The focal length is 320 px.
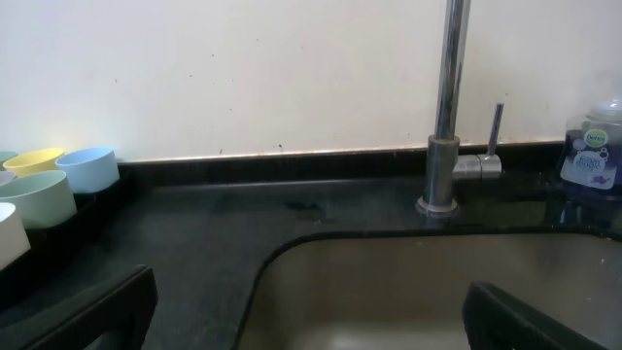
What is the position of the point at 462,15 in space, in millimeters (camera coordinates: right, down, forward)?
(157, -168, 325)

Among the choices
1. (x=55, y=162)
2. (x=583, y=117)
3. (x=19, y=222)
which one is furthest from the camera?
(x=55, y=162)

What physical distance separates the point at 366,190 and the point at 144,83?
0.369 meters

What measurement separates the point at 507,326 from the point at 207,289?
0.303 meters

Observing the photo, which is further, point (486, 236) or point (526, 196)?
point (526, 196)

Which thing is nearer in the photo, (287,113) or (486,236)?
(486,236)

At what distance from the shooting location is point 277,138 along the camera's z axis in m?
0.498

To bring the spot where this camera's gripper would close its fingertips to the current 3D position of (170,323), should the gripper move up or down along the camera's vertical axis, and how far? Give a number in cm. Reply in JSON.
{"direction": "down", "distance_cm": 10.0}

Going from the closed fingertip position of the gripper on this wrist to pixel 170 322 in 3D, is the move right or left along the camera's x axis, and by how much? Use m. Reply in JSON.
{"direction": "left", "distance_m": 0.130}

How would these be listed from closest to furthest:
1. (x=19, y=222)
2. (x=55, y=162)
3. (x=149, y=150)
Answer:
(x=19, y=222), (x=55, y=162), (x=149, y=150)

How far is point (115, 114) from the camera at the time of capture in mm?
502

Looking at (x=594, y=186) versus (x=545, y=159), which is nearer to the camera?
(x=594, y=186)

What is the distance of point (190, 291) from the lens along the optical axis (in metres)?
0.326

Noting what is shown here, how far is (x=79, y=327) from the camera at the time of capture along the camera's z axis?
0.067 m

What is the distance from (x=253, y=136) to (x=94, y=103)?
25.6 cm

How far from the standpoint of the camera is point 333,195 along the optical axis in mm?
461

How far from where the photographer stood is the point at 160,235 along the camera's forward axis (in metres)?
0.418

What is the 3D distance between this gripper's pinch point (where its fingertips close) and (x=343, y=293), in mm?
238

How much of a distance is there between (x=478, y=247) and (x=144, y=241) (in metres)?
0.410

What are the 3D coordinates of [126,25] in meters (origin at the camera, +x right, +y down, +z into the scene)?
(-0.257, -0.214, 0.444)

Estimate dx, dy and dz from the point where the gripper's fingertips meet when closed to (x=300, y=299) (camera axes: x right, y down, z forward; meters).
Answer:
(-0.009, 0.083, 0.210)

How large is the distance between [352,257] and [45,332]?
31.1cm

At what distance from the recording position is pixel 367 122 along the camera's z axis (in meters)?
0.476

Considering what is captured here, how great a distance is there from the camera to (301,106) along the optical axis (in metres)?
0.474

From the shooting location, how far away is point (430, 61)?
0.433 meters

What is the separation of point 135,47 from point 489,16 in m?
0.485

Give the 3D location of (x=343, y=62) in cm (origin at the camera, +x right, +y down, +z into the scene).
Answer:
(4.7, -16.0, 44.2)
